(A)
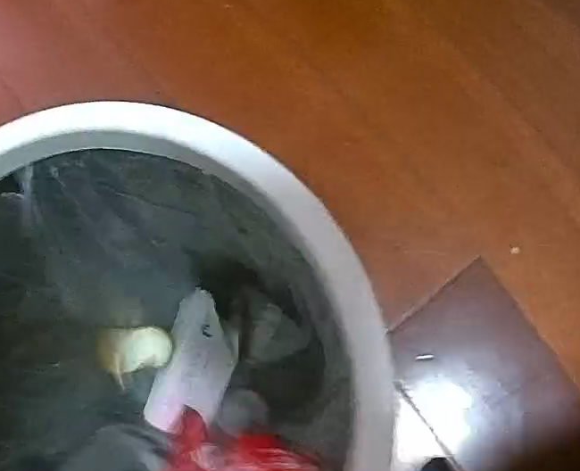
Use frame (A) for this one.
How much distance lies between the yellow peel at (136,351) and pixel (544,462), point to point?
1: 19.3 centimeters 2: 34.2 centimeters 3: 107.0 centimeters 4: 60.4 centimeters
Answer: 2
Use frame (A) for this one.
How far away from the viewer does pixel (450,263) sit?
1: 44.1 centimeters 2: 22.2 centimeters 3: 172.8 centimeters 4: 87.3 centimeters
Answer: 1
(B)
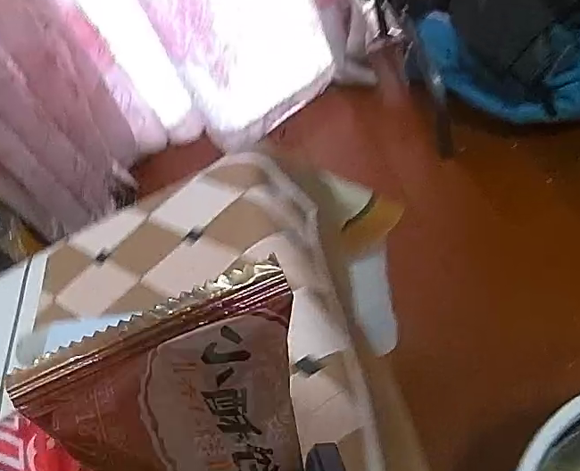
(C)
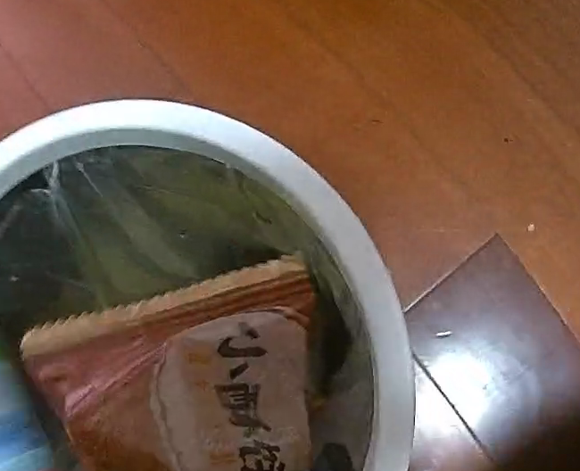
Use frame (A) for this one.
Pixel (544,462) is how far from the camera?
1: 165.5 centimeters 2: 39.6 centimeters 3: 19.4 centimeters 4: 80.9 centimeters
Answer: 2
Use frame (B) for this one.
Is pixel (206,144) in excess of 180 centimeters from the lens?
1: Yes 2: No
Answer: 2
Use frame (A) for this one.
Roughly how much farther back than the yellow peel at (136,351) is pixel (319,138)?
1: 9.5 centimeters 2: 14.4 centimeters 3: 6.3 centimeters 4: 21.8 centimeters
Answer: 1
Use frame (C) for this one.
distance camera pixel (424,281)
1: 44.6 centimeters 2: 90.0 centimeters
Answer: 1
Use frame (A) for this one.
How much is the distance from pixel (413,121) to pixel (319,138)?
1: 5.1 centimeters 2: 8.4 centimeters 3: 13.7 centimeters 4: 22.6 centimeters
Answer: 2
